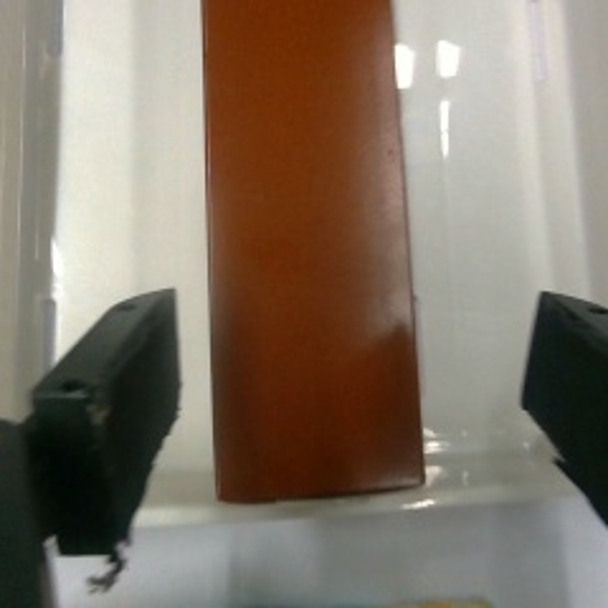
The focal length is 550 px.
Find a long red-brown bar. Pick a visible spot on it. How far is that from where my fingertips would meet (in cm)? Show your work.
Where the fingertips would meet: pixel (341, 335), depth ~ 11.2 cm
Long red-brown bar: pixel (315, 366), depth ~ 12.6 cm
Ahead = object depth - fingertip depth = 12.6 - 11.2 = 1.4 cm
Right of the fingertips ~ -0.5 cm
Down from the fingertips ~ 0.8 cm
Straight-line distance = sqrt(ahead**2 + right**2 + down**2) = sqrt(1.4**2 + (-0.5)**2 + 0.8**2) = 1.7 cm
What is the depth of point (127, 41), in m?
0.185
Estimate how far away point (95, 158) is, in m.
0.180
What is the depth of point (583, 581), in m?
0.192
